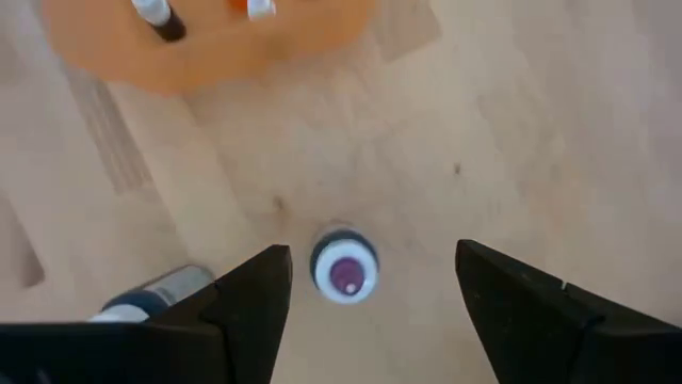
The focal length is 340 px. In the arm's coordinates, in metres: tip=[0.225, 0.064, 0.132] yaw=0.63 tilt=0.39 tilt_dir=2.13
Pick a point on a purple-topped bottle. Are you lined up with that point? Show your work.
Purple-topped bottle: at (345, 268)
Spot straight below the gripper: (352, 225)
Error right in the picture ≈ -0.008 m
Error up in the picture ≈ -0.013 m
Picture right, in the arm's axes = (cos(yaw), sin(yaw)) = (cos(0.63), sin(0.63)) = (0.808, 0.589)
Picture up, in the arm's axes = (-sin(yaw), cos(yaw)) = (-0.589, 0.808)
Move = error right × picture right + error up × picture up = -0.008 × (0.808, 0.589) + (-0.013) × (-0.589, 0.808) = (0.001, -0.015) m
Goal = tip + move = (0.225, 0.064) + (0.001, -0.015) = (0.226, 0.049) m
Length of the move = √(0.001² + (-0.015)²) = 0.015 m
Lined up (within 0.02 m)? 0.015 < 0.02, so yes
